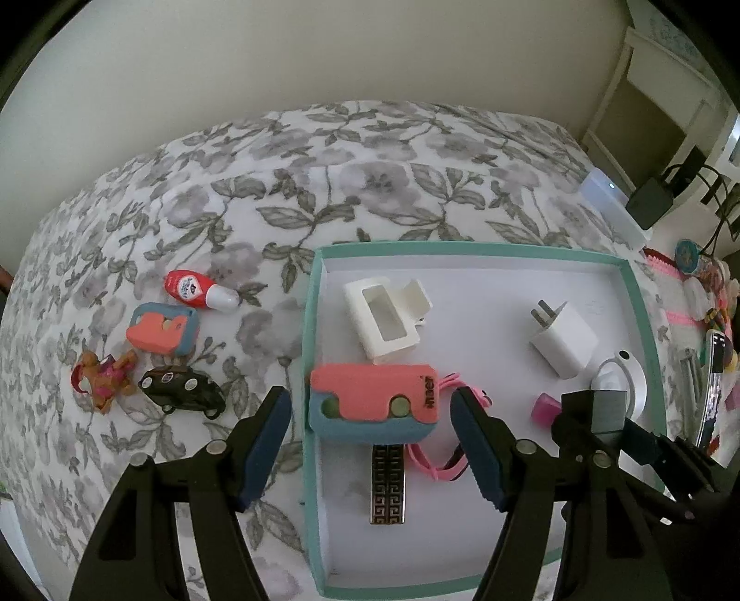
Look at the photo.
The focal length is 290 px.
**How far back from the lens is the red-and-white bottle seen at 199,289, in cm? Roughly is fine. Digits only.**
19

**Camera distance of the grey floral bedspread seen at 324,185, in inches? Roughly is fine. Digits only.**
10

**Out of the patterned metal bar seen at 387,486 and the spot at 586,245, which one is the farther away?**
spot at 586,245

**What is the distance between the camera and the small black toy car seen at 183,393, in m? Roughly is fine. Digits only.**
0.15

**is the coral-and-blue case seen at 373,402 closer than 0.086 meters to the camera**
no

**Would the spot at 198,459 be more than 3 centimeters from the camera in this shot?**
yes

